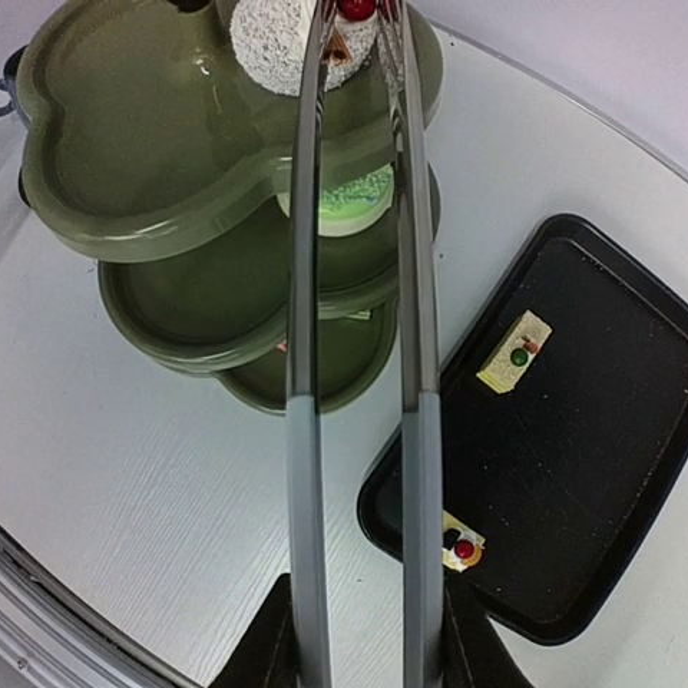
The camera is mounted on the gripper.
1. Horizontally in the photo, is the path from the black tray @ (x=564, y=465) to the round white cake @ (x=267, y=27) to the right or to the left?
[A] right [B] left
[B] left
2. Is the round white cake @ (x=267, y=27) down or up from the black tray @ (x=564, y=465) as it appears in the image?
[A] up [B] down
[A] up
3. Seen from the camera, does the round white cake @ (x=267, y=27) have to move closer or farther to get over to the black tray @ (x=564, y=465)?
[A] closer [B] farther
[B] farther
